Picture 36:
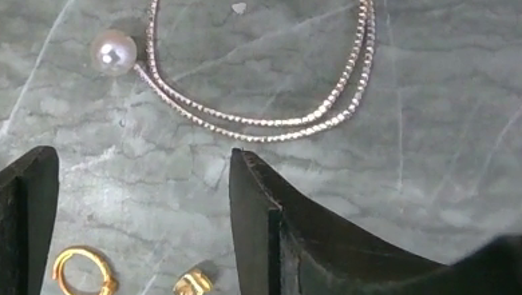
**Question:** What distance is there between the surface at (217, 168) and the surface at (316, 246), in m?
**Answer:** 0.121

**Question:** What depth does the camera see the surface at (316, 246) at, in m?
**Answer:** 0.086

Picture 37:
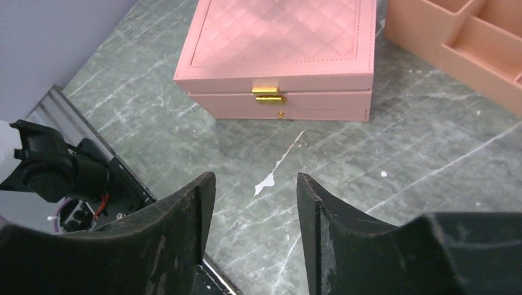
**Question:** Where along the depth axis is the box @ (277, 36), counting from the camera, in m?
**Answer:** 0.307

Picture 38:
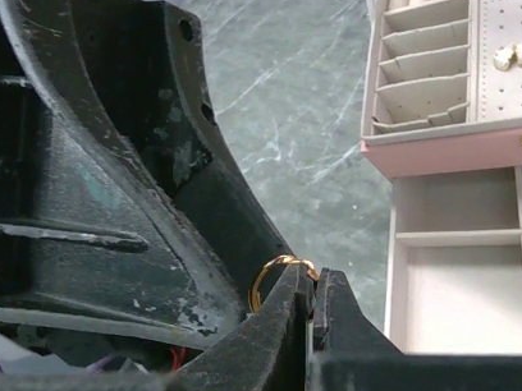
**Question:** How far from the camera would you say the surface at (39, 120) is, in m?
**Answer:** 0.165

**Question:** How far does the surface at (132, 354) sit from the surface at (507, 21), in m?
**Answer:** 0.325

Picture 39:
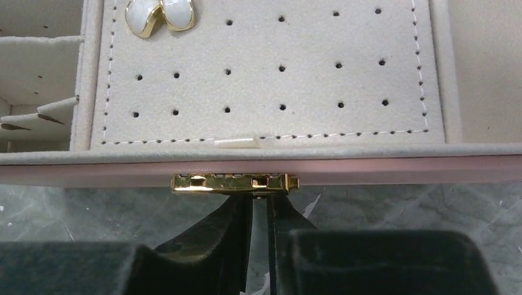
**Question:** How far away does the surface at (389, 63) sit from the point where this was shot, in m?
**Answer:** 0.088

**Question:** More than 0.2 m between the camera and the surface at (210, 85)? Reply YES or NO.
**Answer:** NO

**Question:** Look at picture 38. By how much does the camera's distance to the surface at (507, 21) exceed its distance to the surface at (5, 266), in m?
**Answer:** 0.151

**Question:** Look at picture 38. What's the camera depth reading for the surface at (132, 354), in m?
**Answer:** 0.392

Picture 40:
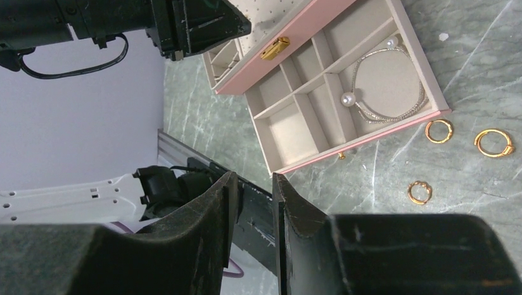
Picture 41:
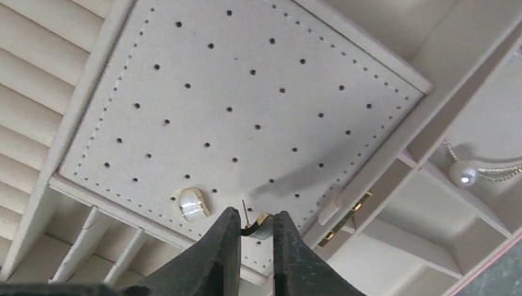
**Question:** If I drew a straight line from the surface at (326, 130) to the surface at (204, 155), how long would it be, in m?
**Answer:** 0.046

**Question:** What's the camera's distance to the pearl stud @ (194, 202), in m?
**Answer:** 0.160

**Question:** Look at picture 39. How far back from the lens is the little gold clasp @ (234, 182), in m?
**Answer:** 0.094

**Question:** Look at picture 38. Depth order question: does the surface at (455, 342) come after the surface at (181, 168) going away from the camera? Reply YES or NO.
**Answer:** YES

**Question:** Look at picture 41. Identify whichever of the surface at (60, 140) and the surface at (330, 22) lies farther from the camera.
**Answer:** surface at (60, 140)

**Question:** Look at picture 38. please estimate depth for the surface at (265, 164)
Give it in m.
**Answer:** 0.487

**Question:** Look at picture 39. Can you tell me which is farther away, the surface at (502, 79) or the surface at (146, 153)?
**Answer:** surface at (502, 79)

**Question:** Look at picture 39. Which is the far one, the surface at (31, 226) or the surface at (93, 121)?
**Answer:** surface at (31, 226)

